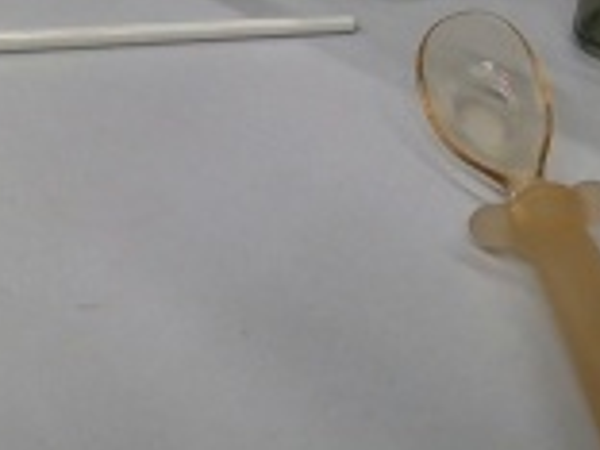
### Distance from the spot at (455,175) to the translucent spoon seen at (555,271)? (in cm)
approximately 3.5 centimetres

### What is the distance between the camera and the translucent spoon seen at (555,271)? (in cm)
approximately 15.9 centimetres

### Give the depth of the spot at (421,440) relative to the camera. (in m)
approximately 0.144 metres

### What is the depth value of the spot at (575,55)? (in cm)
approximately 21.1 centimetres

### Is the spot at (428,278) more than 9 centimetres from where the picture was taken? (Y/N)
Y

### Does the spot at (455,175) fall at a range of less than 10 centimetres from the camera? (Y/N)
N

